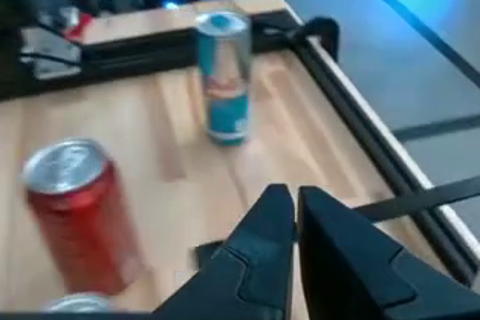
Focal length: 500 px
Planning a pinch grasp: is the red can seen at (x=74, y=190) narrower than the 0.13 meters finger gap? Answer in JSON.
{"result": true}
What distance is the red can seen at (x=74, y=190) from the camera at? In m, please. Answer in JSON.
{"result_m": 0.324}
